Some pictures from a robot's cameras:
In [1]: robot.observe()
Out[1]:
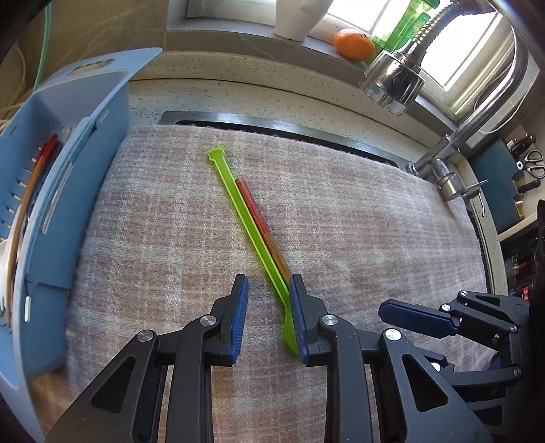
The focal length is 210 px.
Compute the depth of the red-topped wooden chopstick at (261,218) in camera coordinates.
About 0.146 meters
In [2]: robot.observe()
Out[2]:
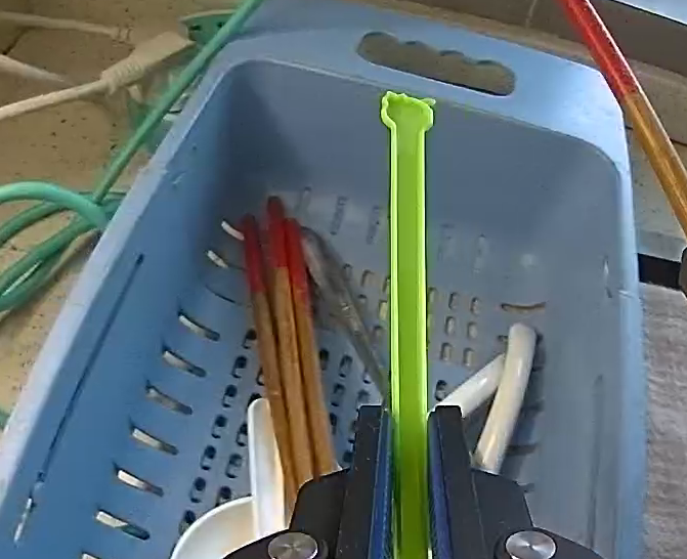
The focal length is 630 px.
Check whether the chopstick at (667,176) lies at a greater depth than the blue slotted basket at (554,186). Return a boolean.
False
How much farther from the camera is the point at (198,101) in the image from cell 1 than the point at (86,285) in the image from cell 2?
0.049 meters
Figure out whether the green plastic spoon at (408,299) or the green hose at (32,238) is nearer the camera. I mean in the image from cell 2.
The green plastic spoon
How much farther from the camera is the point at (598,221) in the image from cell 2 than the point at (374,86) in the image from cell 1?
0.116 meters
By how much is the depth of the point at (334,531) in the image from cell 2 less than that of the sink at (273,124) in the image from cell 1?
0.152 meters
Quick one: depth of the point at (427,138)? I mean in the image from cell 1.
About 0.364 meters
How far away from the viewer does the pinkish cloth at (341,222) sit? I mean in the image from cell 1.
About 0.166 meters
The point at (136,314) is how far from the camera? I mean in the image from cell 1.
About 0.100 meters
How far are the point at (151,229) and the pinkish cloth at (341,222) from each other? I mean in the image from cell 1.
About 0.143 meters
